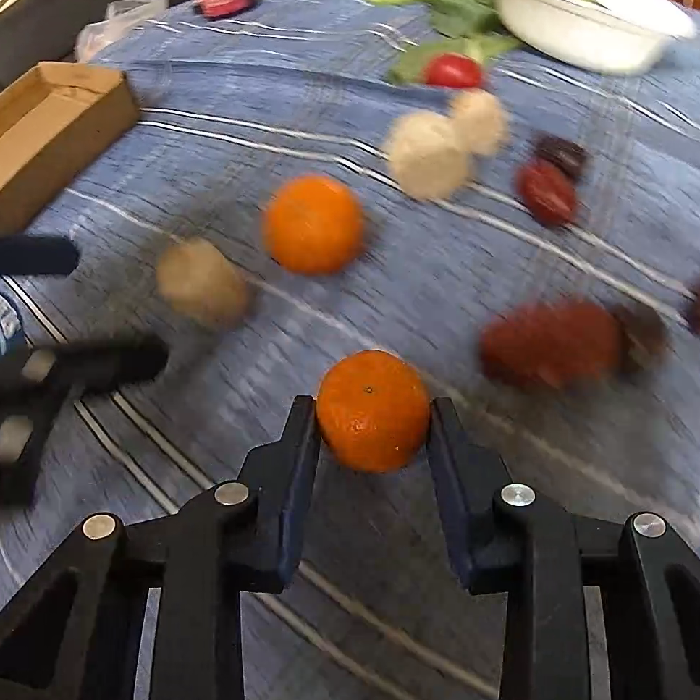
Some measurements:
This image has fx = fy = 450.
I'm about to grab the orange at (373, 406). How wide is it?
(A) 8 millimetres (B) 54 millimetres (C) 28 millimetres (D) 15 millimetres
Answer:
C
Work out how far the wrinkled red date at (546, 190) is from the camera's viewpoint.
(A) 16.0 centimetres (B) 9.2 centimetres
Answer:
A
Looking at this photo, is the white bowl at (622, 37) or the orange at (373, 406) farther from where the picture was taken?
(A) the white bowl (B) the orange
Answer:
A
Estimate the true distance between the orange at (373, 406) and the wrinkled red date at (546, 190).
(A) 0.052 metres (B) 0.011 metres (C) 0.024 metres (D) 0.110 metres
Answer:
D
